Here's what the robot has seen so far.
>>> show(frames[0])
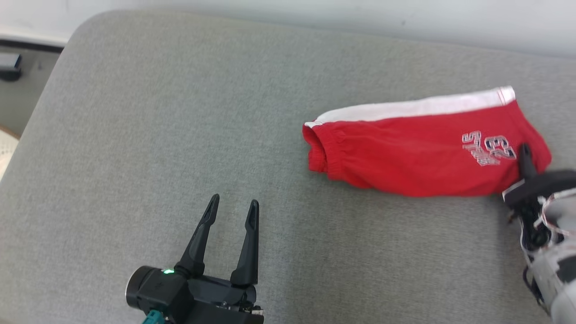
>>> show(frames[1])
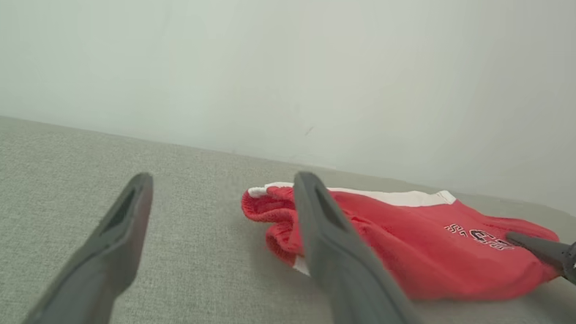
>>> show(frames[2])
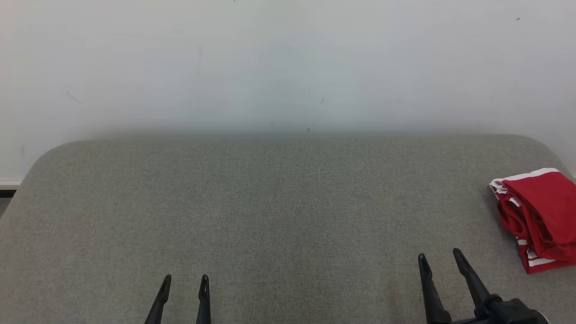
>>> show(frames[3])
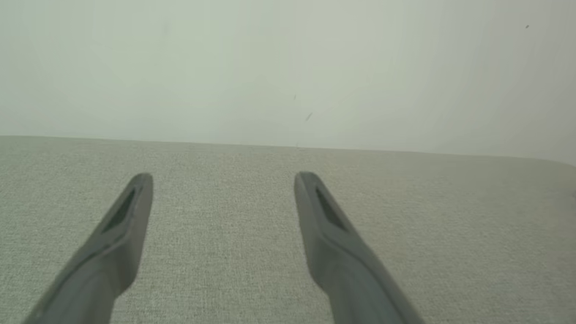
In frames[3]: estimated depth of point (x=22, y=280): 222mm
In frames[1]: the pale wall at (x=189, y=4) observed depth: 507mm
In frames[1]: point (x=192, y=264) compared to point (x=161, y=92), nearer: point (x=192, y=264)
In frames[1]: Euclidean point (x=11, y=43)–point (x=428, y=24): 647mm
